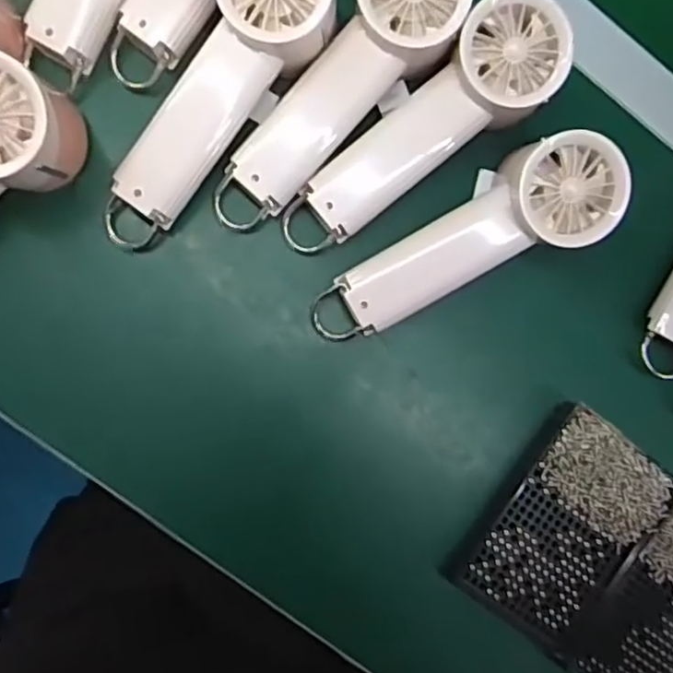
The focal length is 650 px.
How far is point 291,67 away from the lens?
38.2cm

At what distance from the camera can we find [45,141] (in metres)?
0.343

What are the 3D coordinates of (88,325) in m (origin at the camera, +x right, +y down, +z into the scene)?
(-0.163, -0.007, 0.437)

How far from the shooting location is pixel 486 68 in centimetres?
36.5

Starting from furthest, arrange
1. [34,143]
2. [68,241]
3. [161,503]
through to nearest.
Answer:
[161,503], [68,241], [34,143]

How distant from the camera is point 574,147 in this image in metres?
0.357

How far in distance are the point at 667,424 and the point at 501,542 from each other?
0.142m

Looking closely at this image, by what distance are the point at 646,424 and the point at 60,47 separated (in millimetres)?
429

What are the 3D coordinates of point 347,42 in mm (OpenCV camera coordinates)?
(6, -167, 374)

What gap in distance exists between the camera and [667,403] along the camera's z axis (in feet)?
1.374

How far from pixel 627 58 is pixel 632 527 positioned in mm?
318

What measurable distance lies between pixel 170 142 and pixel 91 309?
0.130m

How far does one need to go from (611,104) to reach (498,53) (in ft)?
0.386

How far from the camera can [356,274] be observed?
1.256ft

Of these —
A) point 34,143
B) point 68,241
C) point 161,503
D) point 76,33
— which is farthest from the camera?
point 161,503

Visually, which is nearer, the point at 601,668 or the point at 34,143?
the point at 34,143

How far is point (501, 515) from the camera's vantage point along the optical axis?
1.304 ft

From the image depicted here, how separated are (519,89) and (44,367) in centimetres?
34.2

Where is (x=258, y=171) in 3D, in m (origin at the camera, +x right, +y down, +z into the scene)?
(-0.045, -0.095, 0.379)

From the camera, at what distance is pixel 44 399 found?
1.435 ft

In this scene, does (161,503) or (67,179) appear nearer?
(67,179)

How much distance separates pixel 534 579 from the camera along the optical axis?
398 mm
